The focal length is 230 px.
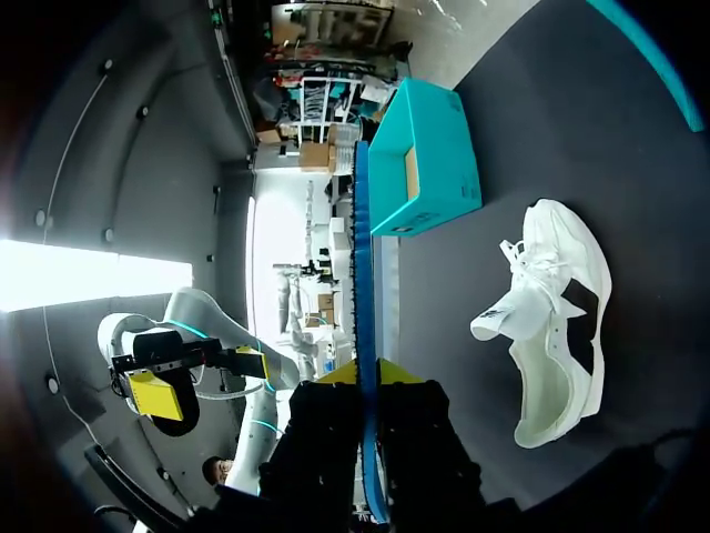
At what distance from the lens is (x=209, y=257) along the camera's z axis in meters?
3.869

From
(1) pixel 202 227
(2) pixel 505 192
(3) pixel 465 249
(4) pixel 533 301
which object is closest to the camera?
(4) pixel 533 301

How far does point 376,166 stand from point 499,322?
690 millimetres

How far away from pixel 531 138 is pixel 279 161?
515.9cm

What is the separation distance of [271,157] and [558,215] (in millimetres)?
5355

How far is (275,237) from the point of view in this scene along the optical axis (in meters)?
4.467

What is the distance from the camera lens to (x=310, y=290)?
428.6 centimetres

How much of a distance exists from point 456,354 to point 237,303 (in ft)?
15.884

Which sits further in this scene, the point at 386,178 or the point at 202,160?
the point at 202,160

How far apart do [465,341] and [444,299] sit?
0.126 m

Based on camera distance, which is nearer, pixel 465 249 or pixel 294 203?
pixel 465 249

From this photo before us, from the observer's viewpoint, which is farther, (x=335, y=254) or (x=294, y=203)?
(x=294, y=203)

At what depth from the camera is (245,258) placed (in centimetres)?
432.1

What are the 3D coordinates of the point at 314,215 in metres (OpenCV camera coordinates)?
(-1.073, -1.105, 4.293)

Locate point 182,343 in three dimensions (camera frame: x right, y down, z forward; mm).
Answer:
(-190, 71, 171)

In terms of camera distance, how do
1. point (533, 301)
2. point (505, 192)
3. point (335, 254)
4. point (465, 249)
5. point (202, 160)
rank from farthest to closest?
point (202, 160), point (335, 254), point (465, 249), point (505, 192), point (533, 301)

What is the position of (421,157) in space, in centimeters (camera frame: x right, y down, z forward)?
(8.8, -20.2, 36.2)

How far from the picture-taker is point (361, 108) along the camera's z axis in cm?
301.2

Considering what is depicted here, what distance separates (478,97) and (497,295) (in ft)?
1.335

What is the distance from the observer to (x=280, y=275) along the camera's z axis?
1.611 meters

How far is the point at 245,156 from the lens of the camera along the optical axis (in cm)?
404.6

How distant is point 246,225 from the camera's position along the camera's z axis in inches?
169.46

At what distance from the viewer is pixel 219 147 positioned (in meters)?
3.377
